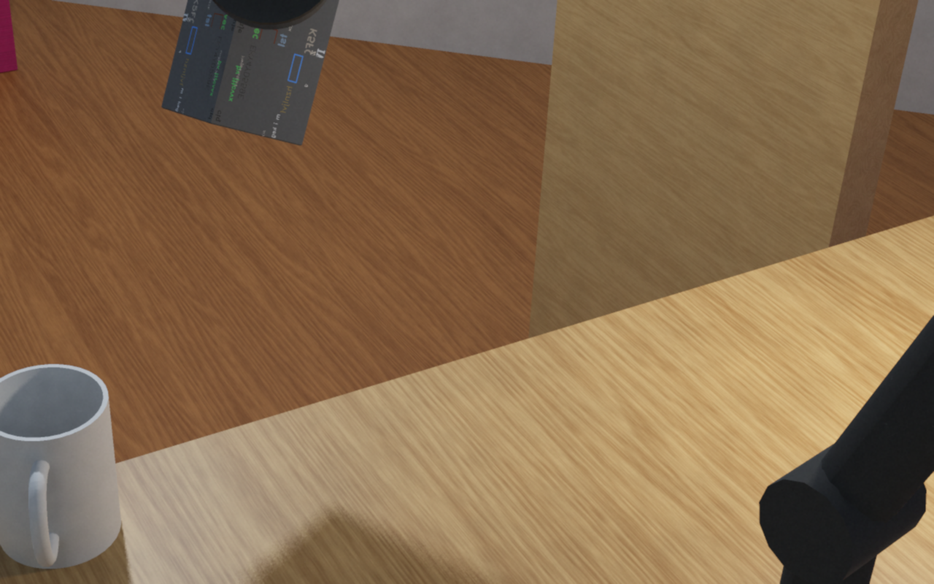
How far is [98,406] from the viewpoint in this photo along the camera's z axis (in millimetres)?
935

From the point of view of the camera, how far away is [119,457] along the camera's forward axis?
2460 millimetres

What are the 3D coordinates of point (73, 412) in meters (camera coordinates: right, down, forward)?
(-0.249, 0.076, 0.953)

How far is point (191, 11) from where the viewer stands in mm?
969

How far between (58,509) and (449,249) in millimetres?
2170

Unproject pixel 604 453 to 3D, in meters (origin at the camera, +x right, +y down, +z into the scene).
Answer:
(0.096, 0.113, 1.048)

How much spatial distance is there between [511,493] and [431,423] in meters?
0.091

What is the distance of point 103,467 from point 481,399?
0.963ft

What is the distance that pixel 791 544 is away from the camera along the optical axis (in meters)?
0.726

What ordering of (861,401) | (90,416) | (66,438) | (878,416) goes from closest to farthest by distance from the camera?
(878,416) → (66,438) → (90,416) → (861,401)

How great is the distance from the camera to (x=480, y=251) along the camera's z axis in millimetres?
3052

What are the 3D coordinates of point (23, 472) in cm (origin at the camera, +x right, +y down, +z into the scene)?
(-26.1, 10.6, 88.7)

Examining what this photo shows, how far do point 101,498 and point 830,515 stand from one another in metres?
0.453

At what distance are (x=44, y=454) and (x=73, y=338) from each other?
6.269ft

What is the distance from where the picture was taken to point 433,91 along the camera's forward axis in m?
3.665

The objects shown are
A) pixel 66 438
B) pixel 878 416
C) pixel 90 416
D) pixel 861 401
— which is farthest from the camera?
pixel 861 401

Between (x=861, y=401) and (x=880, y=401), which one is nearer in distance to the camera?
(x=880, y=401)

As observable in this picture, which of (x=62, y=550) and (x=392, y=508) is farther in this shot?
(x=392, y=508)

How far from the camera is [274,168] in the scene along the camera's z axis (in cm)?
330.3

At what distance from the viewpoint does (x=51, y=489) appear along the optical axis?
895 millimetres

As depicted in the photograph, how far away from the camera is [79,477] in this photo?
900mm

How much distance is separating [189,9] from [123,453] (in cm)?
160.9

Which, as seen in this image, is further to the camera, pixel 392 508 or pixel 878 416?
pixel 392 508
